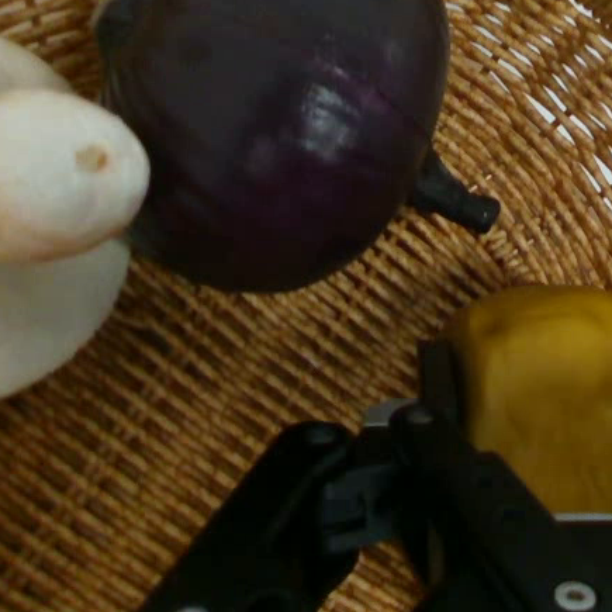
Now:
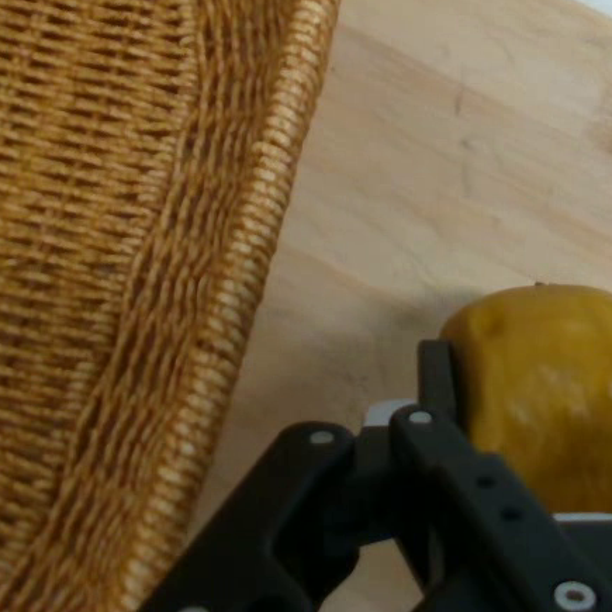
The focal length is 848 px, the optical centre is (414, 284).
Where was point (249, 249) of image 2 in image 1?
out of view
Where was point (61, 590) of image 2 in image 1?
out of view
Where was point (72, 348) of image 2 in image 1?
out of view
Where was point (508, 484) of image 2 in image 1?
on the gripper
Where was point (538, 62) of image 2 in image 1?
out of view
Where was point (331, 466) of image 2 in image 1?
on the gripper
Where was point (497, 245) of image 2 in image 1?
out of view
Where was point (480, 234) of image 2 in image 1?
out of view
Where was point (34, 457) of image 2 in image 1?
out of view
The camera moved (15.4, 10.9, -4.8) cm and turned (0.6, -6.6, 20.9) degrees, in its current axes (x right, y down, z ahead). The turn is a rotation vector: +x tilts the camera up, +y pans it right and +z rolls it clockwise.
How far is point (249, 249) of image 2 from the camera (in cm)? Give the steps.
Match in image 1: out of view, so can't triangulate
Depth ≈ 17.3 cm
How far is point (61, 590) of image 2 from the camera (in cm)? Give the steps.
Match in image 1: out of view, so can't triangulate
Depth ≈ 21.3 cm
